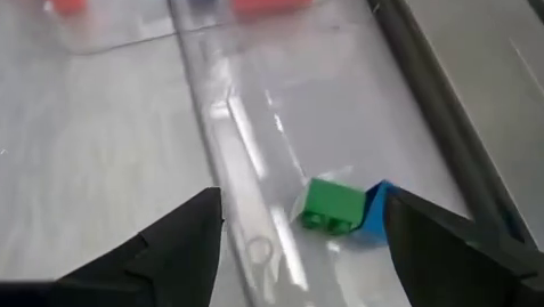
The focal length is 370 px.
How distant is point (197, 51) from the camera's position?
0.280 m

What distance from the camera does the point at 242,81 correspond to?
274mm

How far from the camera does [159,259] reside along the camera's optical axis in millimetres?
64

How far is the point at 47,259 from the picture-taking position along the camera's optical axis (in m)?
0.220

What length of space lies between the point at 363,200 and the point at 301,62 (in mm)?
123

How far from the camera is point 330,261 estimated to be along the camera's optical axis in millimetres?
235

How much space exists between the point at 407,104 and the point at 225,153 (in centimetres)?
14.1

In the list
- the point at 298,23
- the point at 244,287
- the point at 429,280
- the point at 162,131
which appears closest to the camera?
the point at 429,280

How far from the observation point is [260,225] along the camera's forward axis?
0.239 metres

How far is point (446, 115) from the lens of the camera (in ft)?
0.873

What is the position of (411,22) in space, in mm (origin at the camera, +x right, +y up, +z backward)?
(109, 103, -289)

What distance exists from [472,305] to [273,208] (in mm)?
179

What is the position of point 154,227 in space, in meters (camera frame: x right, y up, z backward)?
(-0.025, -0.016, -0.079)

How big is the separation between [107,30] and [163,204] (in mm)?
146

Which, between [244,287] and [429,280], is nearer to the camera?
[429,280]

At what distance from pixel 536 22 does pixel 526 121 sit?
106 mm

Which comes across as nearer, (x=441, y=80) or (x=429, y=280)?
(x=429, y=280)

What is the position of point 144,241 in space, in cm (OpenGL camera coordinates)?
(-2.5, -1.7, -7.1)

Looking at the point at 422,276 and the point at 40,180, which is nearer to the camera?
the point at 422,276

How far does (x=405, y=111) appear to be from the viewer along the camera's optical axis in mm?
276

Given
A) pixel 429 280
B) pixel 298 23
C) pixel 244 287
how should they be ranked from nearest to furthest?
pixel 429 280 → pixel 244 287 → pixel 298 23

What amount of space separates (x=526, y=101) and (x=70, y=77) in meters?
0.343

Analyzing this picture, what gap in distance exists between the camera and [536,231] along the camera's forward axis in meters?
0.243
